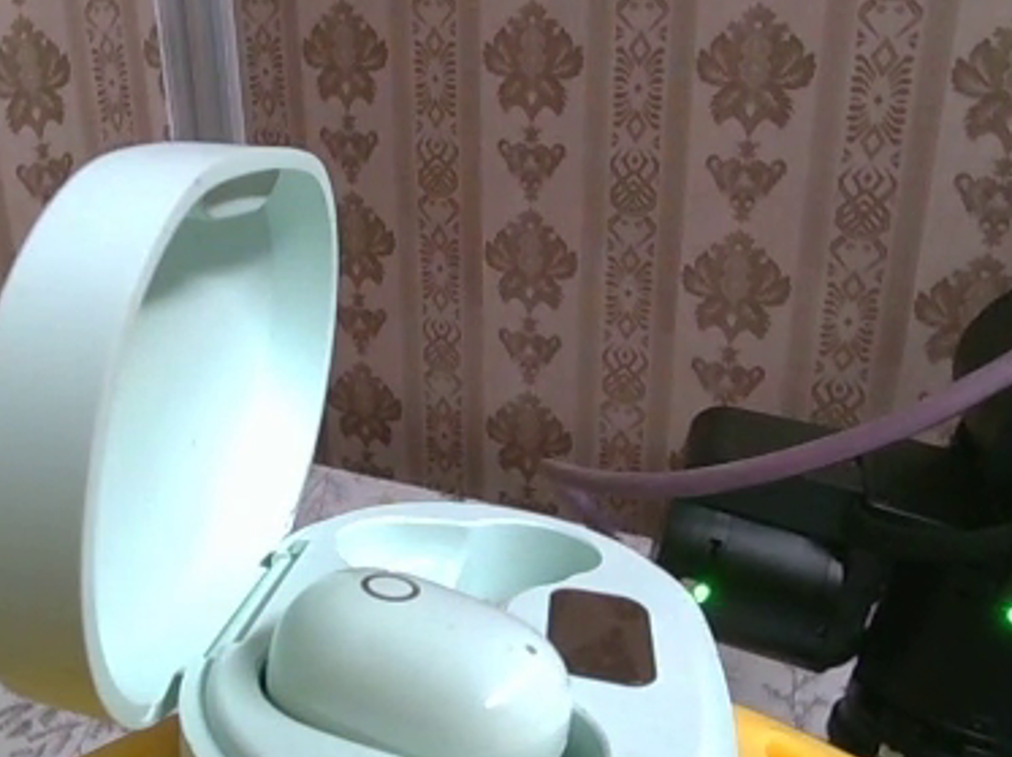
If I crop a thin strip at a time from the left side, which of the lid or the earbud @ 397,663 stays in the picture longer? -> the earbud
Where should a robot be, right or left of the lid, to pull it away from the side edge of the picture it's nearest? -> right
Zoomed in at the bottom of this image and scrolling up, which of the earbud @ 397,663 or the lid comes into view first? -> the earbud
